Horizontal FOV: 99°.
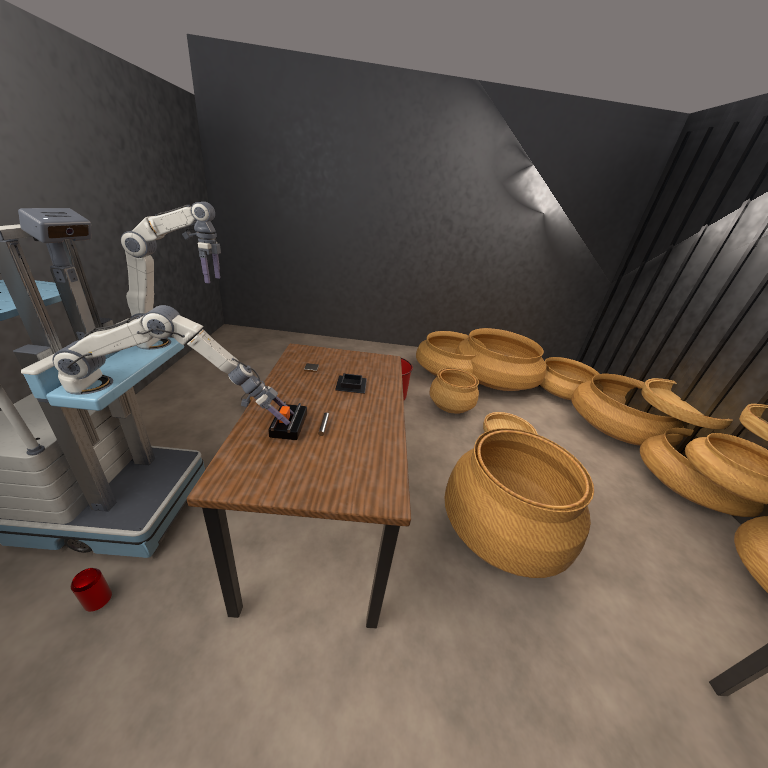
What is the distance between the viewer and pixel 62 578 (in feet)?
4.821

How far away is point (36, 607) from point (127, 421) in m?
0.808

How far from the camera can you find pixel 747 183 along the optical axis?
244.5cm

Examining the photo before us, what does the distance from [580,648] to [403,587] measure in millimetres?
823

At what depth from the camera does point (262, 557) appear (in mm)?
1658

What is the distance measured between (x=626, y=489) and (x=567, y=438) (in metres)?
0.577

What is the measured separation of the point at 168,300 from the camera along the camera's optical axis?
2949 mm

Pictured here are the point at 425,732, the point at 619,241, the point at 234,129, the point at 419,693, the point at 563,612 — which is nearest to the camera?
the point at 425,732

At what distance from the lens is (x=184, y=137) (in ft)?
9.567

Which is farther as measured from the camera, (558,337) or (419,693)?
(558,337)

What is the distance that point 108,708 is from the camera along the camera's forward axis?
3.750 feet

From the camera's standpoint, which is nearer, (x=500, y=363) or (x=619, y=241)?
(x=500, y=363)

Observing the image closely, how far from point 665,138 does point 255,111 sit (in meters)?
3.847

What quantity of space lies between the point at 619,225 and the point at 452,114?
207.2 centimetres

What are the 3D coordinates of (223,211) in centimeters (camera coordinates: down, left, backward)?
(-181.8, 169.2, -346.3)

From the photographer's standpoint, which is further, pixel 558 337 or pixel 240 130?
pixel 558 337

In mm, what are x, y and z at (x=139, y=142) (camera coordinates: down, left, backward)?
(-1772, 1794, -2410)

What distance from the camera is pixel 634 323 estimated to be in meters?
3.362

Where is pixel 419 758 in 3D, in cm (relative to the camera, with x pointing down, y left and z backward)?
(128.9, -12.2, -113.0)

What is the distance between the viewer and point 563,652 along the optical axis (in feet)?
4.782

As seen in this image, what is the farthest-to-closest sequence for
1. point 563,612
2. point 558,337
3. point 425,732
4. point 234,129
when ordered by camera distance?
1. point 558,337
2. point 234,129
3. point 563,612
4. point 425,732

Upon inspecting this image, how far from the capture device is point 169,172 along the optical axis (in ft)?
9.092

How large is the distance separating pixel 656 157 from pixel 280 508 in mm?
4464
